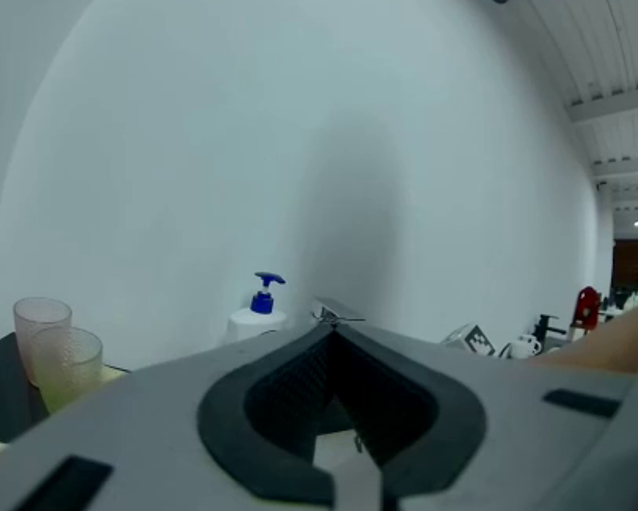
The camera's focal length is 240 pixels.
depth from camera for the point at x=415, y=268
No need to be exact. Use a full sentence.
The camera sees the point at x=415, y=268 at a depth of 0.54 m.

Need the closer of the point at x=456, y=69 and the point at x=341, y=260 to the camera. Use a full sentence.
Comparing the point at x=456, y=69 with the point at x=341, y=260, the nearer to the camera is the point at x=341, y=260.

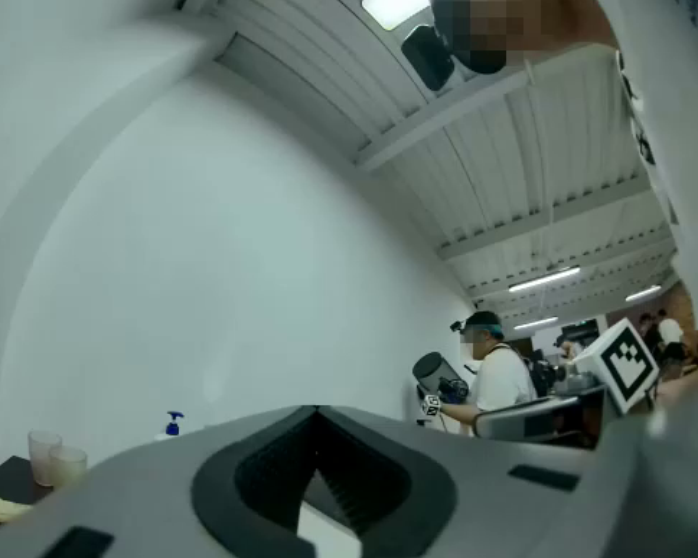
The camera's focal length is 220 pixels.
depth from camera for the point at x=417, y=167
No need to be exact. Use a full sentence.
The camera sees the point at x=417, y=167 at a depth of 1.93 m.

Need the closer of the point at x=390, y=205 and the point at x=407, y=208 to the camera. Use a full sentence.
Comparing the point at x=390, y=205 with the point at x=407, y=208, the nearer to the camera is the point at x=390, y=205.

